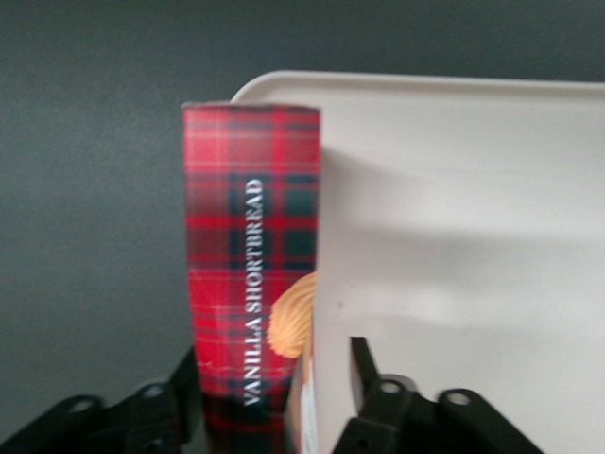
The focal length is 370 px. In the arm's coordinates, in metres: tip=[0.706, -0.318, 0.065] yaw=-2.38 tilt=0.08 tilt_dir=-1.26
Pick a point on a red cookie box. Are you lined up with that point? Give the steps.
Red cookie box: pixel (251, 255)
Going straight down, the gripper lands at: (278, 349)
Gap right in the picture ~ -0.005 m
Gap up in the picture ~ 0.051 m
Picture right, in the arm's axes = (cos(yaw), sin(yaw)) = (cos(-2.38), sin(-2.38)) = (-0.724, -0.690)
Picture up, in the arm's axes = (-sin(yaw), cos(yaw)) = (0.690, -0.724)
Move = gap right * picture right + gap up * picture up = -0.005 * (-0.724, -0.690) + 0.051 * (0.690, -0.724) = (0.039, -0.033) m
Target = tip + move = (0.706, -0.318) + (0.039, -0.033) = (0.745, -0.351) m
Length of the move = sqrt(0.039**2 + (-0.033)**2) = 0.051 m
Lined up (within 0.02 m)? 0.051 >= 0.02, so no
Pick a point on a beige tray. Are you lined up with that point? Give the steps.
Beige tray: pixel (454, 237)
Going straight down, the gripper lands at: (278, 349)
Gap right in the picture ~ 0.104 m
Gap up in the picture ~ 0.042 m
Picture right, in the arm's axes = (cos(yaw), sin(yaw)) = (cos(-2.38), sin(-2.38)) = (-0.724, -0.690)
Picture up, in the arm's axes = (-sin(yaw), cos(yaw)) = (0.690, -0.724)
Move = gap right * picture right + gap up * picture up = 0.104 * (-0.724, -0.690) + 0.042 * (0.690, -0.724) = (-0.046, -0.102) m
Target = tip + move = (0.706, -0.318) + (-0.046, -0.102) = (0.660, -0.420) m
Length of the move = sqrt((-0.046)**2 + (-0.102)**2) = 0.112 m
Lined up (within 0.02 m)? 0.112 >= 0.02, so no
